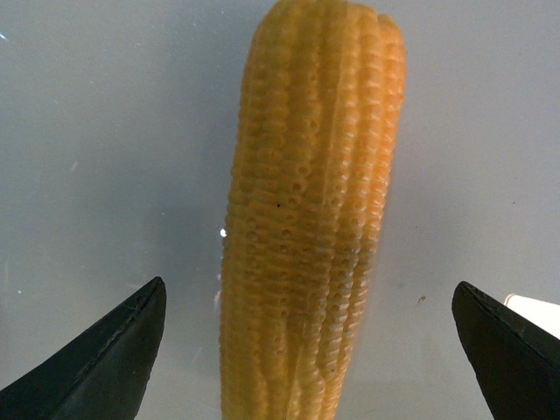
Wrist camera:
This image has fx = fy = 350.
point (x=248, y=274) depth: 3.9 inches
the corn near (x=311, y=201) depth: 3.6 inches
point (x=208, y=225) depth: 5.5 inches
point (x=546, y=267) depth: 5.6 inches
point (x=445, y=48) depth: 5.3 inches
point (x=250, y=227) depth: 3.8 inches
